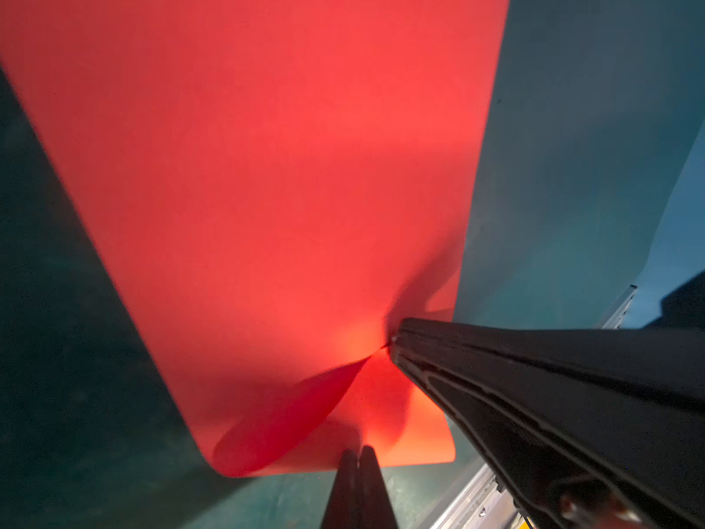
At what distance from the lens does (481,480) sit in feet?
0.88

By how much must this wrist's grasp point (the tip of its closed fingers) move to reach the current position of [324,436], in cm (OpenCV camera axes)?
(-1.0, -0.3, 0.3)

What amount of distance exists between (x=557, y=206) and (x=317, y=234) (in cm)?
15.2

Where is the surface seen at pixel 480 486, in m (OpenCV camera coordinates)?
(0.125, 0.202, 0.274)

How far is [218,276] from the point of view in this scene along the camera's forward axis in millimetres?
61

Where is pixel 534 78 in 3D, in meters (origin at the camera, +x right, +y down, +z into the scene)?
(0.066, -0.062, 0.108)

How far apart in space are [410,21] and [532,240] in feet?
0.43

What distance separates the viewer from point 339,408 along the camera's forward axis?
3.82 inches

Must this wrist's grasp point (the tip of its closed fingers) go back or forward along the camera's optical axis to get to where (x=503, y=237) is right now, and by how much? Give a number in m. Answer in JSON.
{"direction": "forward", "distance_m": 0.043}

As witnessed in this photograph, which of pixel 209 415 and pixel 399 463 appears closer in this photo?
pixel 209 415

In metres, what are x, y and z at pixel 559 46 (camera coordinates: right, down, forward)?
(0.076, -0.075, 0.111)

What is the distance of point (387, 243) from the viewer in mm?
86

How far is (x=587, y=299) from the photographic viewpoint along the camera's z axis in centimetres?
29.2

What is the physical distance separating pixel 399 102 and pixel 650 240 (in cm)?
54.5

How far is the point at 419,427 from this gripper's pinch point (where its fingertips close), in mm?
38

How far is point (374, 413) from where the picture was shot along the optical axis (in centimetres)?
10.4

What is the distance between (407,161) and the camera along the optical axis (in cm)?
7.8

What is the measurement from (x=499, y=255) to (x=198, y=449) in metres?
0.13

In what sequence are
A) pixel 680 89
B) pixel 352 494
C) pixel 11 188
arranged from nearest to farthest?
1. pixel 11 188
2. pixel 352 494
3. pixel 680 89

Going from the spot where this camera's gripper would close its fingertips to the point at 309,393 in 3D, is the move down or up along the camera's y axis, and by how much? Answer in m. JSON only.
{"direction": "up", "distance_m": 0.019}

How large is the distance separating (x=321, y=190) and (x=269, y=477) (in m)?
0.08

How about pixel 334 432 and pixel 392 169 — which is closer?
pixel 392 169

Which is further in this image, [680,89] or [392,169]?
[680,89]

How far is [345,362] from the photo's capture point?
9.3 cm

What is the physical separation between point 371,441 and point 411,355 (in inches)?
1.36

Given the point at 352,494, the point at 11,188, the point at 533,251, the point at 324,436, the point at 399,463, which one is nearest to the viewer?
the point at 11,188

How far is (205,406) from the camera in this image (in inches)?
2.70
